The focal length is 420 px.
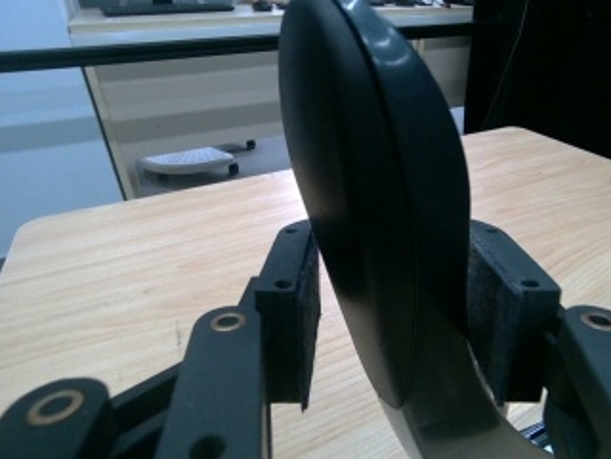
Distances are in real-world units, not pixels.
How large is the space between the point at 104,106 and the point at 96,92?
0.04m

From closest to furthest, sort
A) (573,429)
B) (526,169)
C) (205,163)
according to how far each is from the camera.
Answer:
(573,429) < (526,169) < (205,163)

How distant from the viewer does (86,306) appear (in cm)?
38.3

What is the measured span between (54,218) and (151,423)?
0.54m

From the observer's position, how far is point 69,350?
34.0 cm

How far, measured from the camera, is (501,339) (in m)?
0.07

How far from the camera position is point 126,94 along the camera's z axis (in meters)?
1.36

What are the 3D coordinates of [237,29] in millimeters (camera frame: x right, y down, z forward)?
(-195, -585, 1232)

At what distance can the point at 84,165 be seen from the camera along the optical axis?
1.38 m

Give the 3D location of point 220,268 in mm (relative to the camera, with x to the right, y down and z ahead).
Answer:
(-83, 39, 420)

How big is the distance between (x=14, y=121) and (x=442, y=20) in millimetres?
1388

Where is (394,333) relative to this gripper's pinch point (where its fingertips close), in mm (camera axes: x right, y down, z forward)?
(-3, 13, -34)

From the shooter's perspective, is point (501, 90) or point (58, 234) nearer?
point (58, 234)

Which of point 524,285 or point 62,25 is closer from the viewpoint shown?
point 524,285

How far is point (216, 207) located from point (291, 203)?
0.09m

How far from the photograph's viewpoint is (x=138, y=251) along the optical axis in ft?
1.50

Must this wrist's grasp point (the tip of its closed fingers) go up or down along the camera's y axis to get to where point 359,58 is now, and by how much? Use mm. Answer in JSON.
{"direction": "up", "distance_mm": 34}

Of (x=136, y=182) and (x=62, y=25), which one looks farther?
(x=136, y=182)

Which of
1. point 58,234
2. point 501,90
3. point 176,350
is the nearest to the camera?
point 176,350

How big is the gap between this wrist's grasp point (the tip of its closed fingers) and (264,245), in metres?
0.34

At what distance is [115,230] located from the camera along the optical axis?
49.5 centimetres

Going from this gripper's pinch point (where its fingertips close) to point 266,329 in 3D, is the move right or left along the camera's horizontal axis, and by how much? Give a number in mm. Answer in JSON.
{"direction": "left", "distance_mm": 27}

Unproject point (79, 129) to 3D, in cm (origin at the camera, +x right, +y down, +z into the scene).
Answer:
(-68.4, -30.6, 132.6)

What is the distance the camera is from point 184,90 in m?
1.43

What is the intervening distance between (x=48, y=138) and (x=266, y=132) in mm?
703

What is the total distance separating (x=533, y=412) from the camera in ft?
0.84
